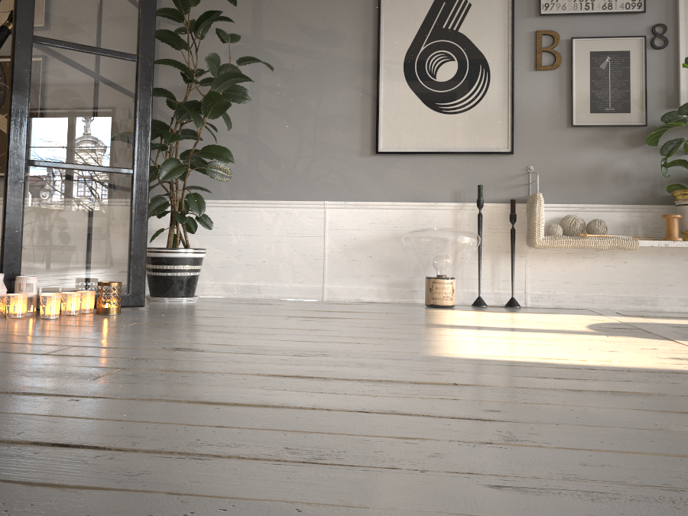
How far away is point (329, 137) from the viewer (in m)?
4.11

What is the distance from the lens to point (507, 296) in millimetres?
3976

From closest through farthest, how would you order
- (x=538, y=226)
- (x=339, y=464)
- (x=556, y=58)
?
(x=339, y=464), (x=538, y=226), (x=556, y=58)

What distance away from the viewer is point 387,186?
4067mm

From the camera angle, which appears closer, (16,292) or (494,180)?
(16,292)

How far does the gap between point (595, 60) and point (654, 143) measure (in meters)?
0.58

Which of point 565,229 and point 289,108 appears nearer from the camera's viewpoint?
point 565,229

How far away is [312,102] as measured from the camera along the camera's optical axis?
412 centimetres

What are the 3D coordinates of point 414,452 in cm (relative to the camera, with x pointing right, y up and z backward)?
(11, -30, -107)

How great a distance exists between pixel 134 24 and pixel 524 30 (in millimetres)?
2243

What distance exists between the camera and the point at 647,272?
153 inches

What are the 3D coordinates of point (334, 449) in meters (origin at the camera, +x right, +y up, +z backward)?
(-0.02, -0.30, -1.08)

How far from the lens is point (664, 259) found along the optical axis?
388 centimetres

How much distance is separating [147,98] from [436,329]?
177 cm

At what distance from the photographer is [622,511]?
858 mm

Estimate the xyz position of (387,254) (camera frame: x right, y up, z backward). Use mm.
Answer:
(263, 25, -4069)

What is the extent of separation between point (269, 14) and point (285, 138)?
80 centimetres

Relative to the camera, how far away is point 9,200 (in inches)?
113

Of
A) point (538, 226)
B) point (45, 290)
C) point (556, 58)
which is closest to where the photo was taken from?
point (45, 290)

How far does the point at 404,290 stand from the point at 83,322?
1.95 m

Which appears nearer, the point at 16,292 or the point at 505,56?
the point at 16,292

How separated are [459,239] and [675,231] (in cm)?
115

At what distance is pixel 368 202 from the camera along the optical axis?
13.3 feet
